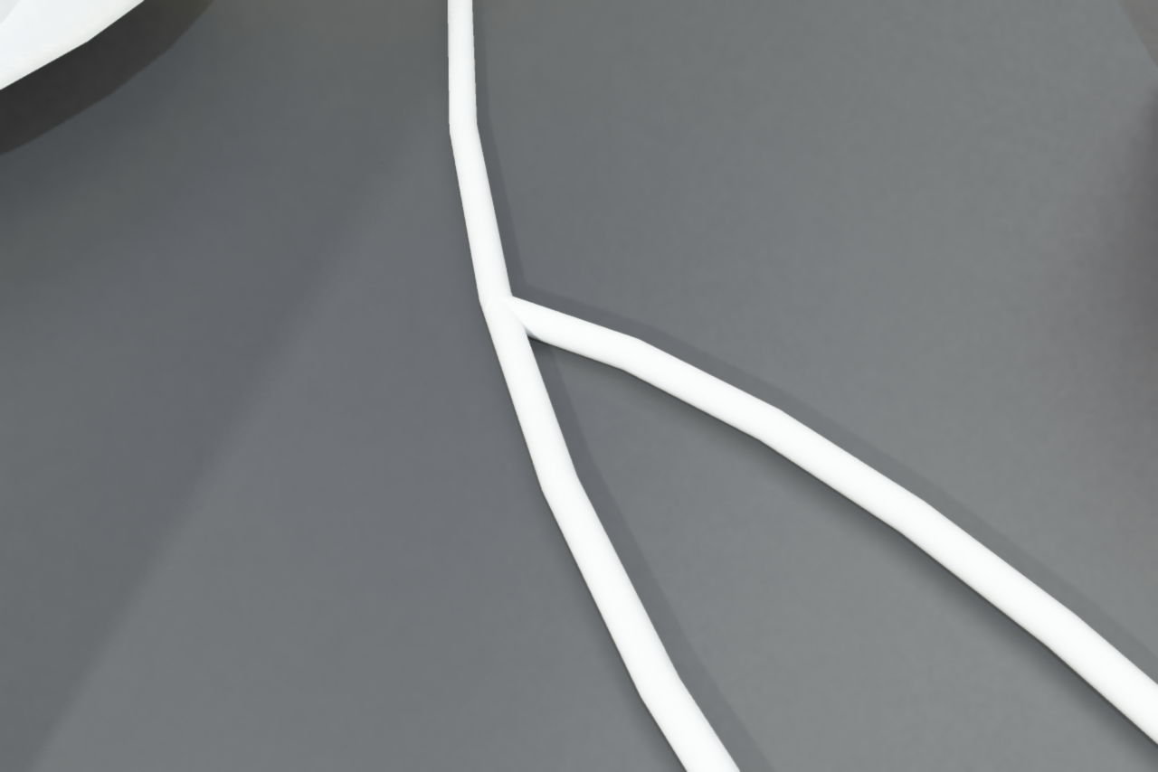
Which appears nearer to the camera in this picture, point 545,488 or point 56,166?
point 545,488

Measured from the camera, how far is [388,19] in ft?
1.059

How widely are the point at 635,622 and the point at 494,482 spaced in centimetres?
3.7

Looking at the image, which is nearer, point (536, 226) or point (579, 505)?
point (579, 505)

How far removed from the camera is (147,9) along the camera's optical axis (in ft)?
1.084

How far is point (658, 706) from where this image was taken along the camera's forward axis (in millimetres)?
183

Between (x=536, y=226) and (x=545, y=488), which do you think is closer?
(x=545, y=488)

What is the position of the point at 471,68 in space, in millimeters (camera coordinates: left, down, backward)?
(21, -62, -298)

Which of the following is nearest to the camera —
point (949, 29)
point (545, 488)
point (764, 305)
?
point (545, 488)

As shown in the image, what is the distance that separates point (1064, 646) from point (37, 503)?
0.142 m

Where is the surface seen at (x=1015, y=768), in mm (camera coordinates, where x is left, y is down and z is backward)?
(-51, 45, -179)

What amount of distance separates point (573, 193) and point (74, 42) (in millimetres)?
94

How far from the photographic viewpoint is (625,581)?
0.647ft

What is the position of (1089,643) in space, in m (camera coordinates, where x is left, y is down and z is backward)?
(-0.062, 0.031, -0.186)

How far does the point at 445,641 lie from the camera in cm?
19.7

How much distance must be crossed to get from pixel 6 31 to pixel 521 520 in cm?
17.4

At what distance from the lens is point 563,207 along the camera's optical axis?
269mm

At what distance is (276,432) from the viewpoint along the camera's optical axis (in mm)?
228

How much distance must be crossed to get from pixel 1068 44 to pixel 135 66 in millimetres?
188

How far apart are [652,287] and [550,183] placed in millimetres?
36

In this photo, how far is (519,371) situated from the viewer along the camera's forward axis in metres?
0.228

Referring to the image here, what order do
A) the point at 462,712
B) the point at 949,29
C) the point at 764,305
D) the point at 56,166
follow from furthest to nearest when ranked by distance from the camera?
the point at 949,29
the point at 56,166
the point at 764,305
the point at 462,712

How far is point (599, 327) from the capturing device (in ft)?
0.772
